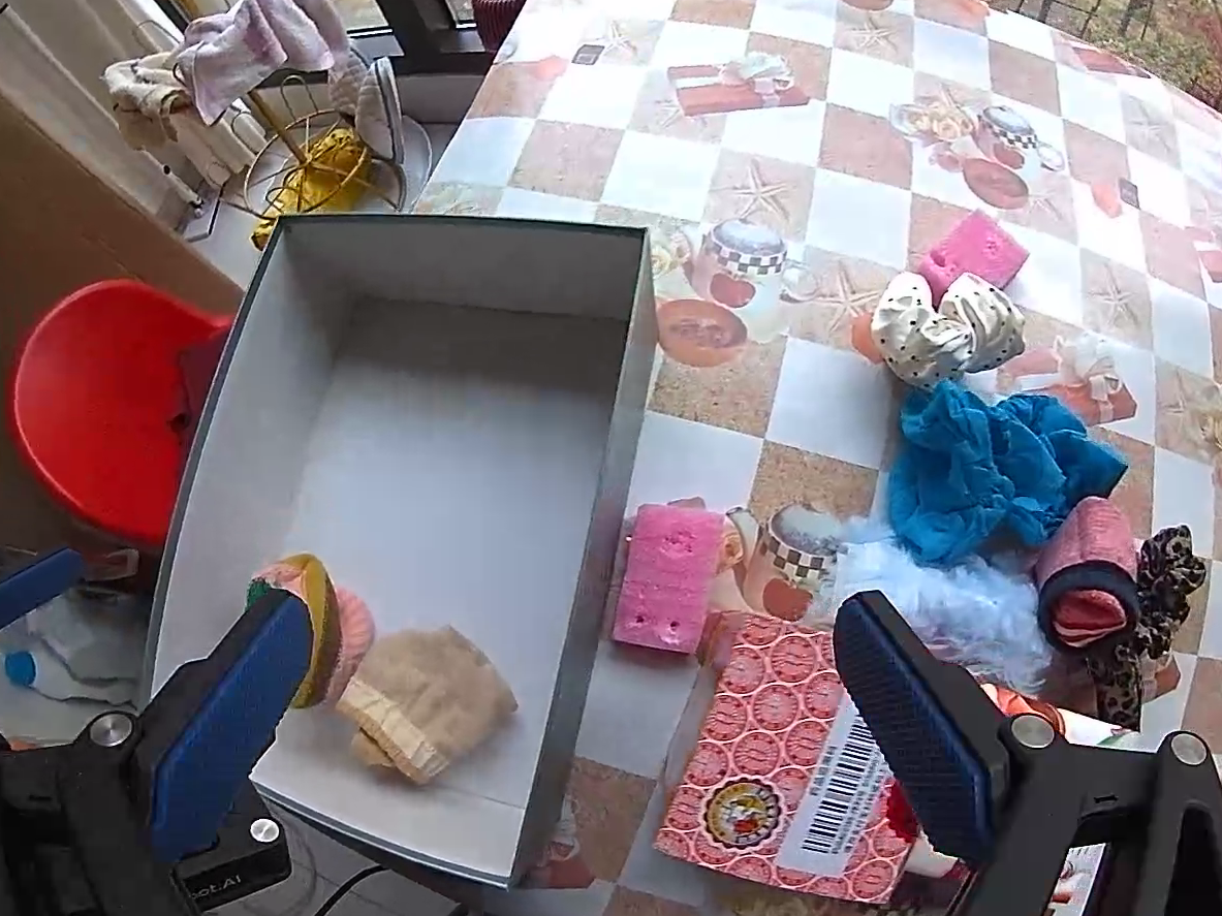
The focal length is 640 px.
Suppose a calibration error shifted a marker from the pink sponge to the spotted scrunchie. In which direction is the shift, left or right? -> right
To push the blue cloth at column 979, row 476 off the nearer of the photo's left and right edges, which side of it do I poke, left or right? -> left
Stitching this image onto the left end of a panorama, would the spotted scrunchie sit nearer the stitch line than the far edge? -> yes
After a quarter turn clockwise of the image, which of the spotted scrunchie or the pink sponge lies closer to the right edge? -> the spotted scrunchie
